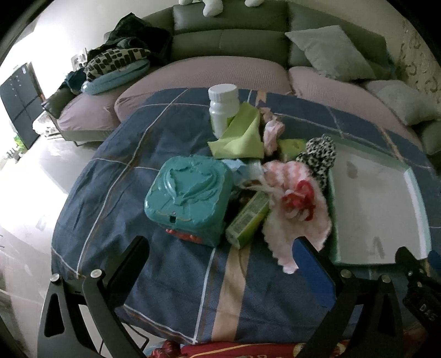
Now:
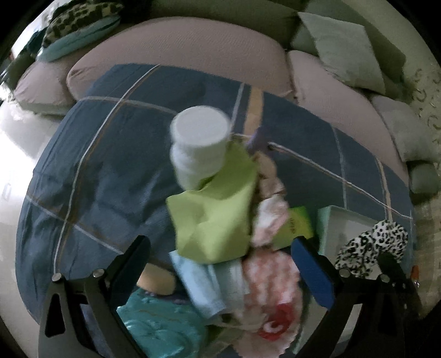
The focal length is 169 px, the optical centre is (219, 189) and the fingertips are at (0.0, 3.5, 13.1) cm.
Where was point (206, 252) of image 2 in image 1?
[233, 151]
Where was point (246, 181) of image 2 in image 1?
[254, 117]
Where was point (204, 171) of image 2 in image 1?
[228, 111]
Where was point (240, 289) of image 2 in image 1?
[261, 169]
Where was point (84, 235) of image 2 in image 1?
[144, 168]
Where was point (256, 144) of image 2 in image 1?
[260, 105]
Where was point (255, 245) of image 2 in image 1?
[267, 148]
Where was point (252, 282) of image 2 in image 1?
[270, 171]
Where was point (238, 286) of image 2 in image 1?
[259, 168]
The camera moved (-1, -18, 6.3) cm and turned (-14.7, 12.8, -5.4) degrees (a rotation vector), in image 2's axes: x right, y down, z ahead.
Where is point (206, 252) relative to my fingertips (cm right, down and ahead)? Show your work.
In image 1: (233, 151)
Lens distortion: small
Without the rotation = (233, 151) rotated by (14.7, -12.8, 5.4) degrees = (201, 101)
Parallax in y = 101 - 252 = -151 px
Pixels from centre = 101 - 189 = -88 px
Depth = (focal length · move down - pixels from centre · move ahead) / parallax = (169 · (-18) - (-88) · 6.3) / (-151) = (-3042 - (-554.4)) / (-151) = -2487.6 / (-151) = 16.5 cm
Right of the camera ≈ -1.4 cm
Down from the camera ≈ 6.5 cm
Offset = (right, down, depth) - fingertips = (-1.4, 6.5, 16.5) - (0.0, 3.5, 13.1) = (-1.4, 3.0, 3.4) cm
Between the fingers? no
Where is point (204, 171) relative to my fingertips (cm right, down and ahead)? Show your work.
In image 1: (228, 111)
Lens distortion: too large to triangulate
Depth ≈ 16.1 cm
Right of the camera = (x - centre x) · depth / focal length = (204 - 219) · 16.1 / 169 = -1.4 cm
Down from the camera = (y - centre y) · depth / focal length = (171 - 189) · 16.1 / 169 = -1.7 cm
Offset = (right, down, depth) - fingertips = (-1.4, -1.7, 16.1) - (0.0, 3.5, 13.1) = (-1.4, -5.2, 3.0) cm
Between the fingers? no
